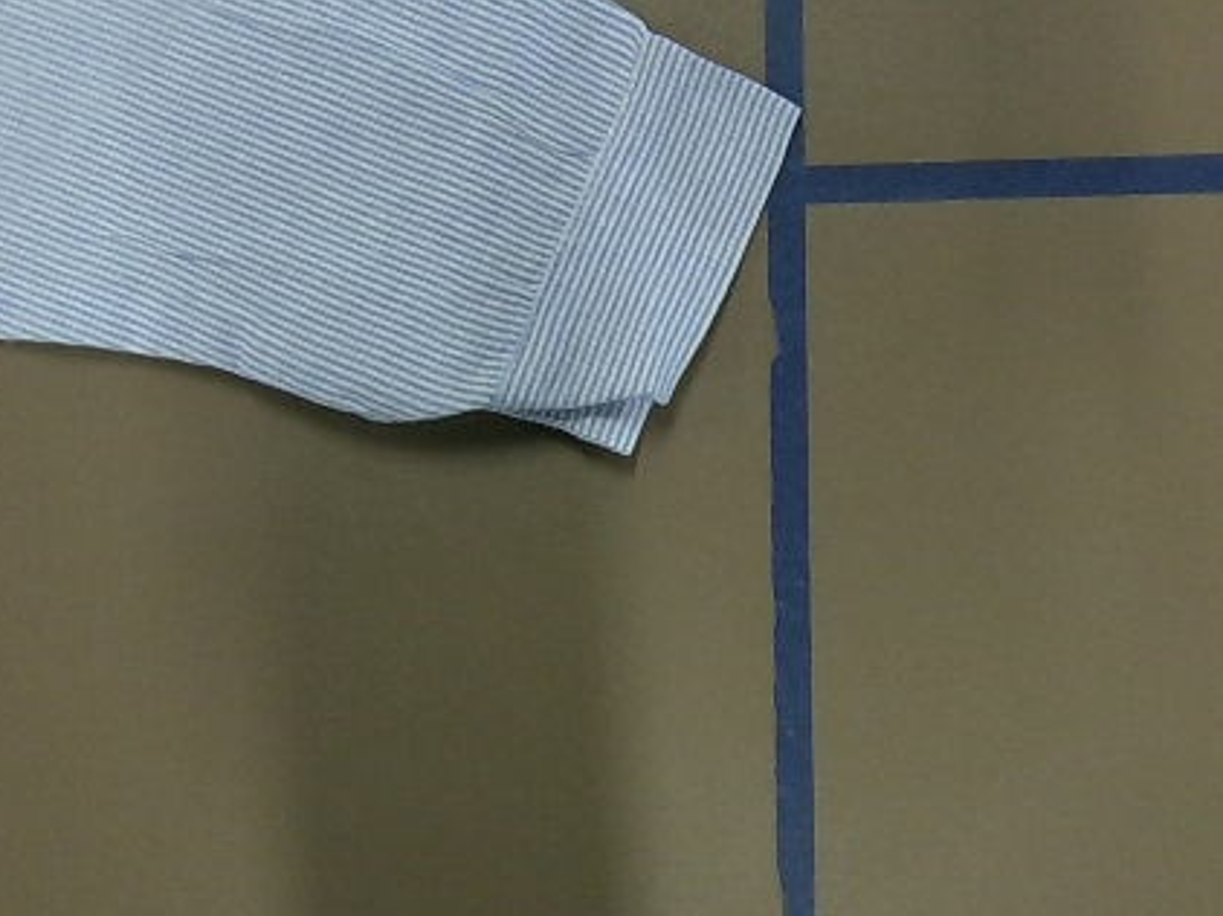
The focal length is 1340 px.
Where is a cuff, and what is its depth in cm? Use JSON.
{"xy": [653, 247], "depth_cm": 34.4}
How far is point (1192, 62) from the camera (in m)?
0.344
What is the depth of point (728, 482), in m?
0.350
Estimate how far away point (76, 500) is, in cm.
35.6
